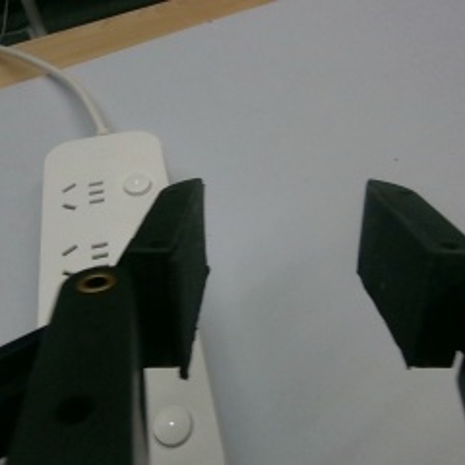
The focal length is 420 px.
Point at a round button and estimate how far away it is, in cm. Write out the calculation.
Location: (173, 421)
Endpoints: (158, 412), (184, 438)
Span in the image = √((184 - 158)² + (438 - 412)²) = 37 px
Actual span ≈ 1.4 cm
Depth = focal length · actual span / span in the image = 420 · 1.4 / 37 = 15.9 cm
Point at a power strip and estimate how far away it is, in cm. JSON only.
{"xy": [103, 177], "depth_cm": 23.2}
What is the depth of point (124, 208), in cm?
21.9
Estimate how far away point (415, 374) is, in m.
0.202
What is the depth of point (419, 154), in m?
0.296
